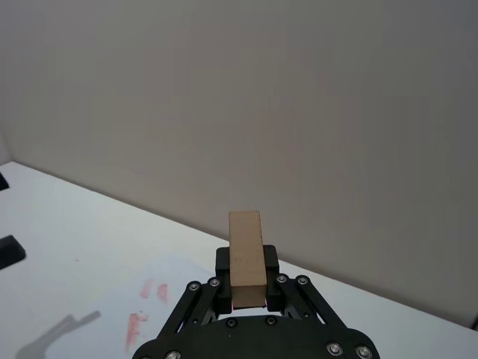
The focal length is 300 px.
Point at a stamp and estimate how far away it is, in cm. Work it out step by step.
Pixel: (246, 255)
Opposite edges: (242, 211), (250, 306)
Apparent size = √((250 − 242)² + (306 − 211)²) = 95 px
Physical size ≈ 5.2 cm
Depth = focal length × physical size / apparent size = 300 × 5.2 / 95 = 16.4 cm
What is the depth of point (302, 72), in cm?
28.6
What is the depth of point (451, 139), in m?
0.248
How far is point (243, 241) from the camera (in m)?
0.165
